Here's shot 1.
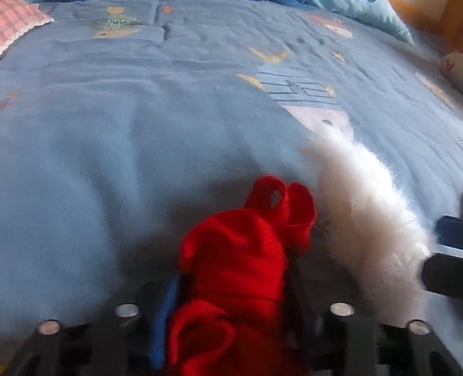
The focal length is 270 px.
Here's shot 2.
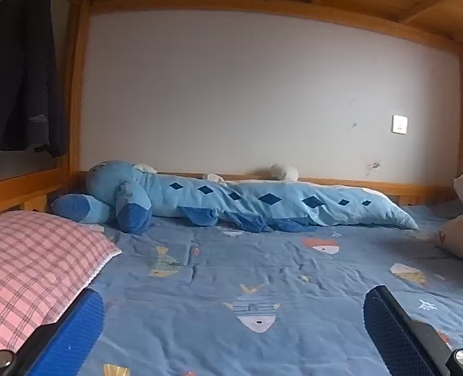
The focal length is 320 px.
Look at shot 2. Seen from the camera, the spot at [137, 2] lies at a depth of 1.259 m.
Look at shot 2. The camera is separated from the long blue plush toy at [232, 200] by 1.266 m.
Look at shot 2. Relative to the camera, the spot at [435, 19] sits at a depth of 1.210 m.
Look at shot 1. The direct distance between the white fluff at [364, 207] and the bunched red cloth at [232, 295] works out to 0.072 m.
